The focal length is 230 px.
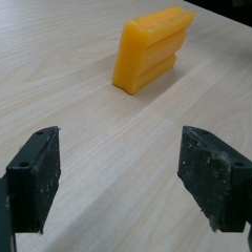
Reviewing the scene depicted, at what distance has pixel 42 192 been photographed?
0.07 m

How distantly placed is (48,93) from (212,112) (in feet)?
0.56

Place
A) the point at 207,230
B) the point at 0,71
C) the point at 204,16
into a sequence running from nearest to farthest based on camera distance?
the point at 207,230 → the point at 0,71 → the point at 204,16

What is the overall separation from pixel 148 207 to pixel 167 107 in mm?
117

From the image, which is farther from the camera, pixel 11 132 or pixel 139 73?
pixel 139 73

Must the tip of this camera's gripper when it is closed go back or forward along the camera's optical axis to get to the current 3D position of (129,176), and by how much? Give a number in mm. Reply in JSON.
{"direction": "forward", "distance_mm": 53}

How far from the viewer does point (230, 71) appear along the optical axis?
13.59 inches

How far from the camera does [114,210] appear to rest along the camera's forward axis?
146mm

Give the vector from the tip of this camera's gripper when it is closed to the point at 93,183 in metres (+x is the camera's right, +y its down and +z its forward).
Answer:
(-0.020, 0.032, 0.042)

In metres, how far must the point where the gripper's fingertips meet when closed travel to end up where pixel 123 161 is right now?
0.07

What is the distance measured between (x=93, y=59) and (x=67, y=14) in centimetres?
14.4

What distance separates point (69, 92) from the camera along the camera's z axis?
0.720 feet

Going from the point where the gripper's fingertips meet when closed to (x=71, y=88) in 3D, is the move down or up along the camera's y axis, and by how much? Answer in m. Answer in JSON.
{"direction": "up", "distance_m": 0.045}

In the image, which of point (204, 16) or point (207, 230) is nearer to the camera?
point (207, 230)

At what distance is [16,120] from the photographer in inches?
6.99

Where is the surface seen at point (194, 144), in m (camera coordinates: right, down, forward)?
(0.026, 0.007, 0.091)

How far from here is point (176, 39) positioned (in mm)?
270

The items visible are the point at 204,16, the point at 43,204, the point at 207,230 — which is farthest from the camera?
the point at 204,16

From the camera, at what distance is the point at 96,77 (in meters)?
0.25

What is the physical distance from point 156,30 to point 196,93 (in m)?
0.10

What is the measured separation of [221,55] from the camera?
0.38 meters

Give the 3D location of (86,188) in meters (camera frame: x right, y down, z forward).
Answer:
(-0.027, 0.042, 0.152)

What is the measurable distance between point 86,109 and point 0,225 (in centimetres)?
16.3

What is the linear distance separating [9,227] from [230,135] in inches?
8.79

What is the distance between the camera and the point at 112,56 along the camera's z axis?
0.29 meters

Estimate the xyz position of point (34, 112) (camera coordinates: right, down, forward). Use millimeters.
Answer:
(-79, -12, 190)

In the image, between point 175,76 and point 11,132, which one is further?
point 175,76
